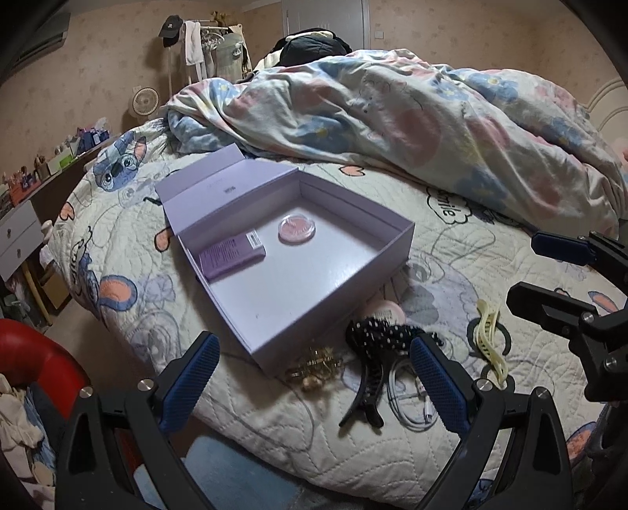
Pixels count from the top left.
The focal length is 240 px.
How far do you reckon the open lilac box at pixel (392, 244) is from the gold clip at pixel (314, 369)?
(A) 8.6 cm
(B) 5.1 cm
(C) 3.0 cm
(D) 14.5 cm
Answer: D
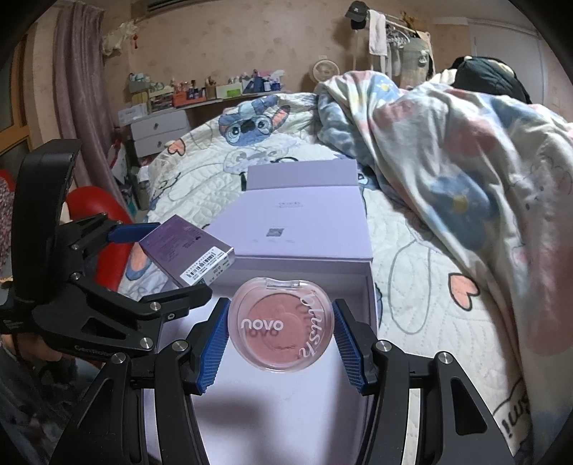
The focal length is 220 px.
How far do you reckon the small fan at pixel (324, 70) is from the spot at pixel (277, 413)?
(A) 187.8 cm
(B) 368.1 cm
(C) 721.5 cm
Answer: A
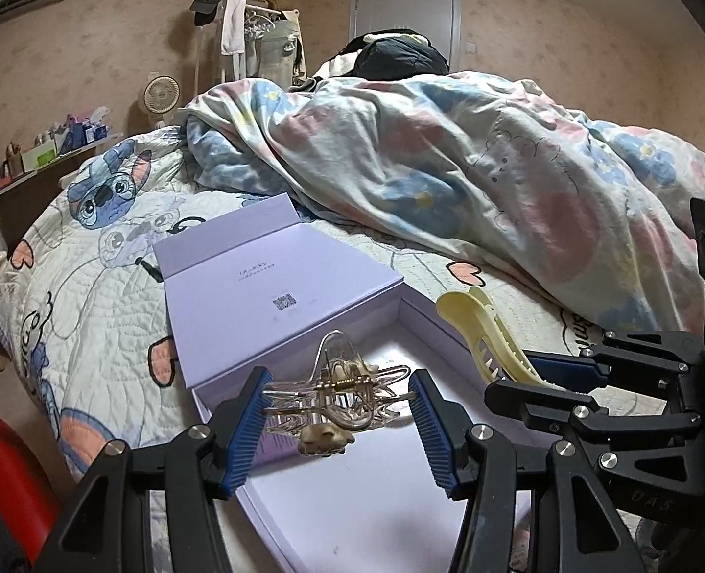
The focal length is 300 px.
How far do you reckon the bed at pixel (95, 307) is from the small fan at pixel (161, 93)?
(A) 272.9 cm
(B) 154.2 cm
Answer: B
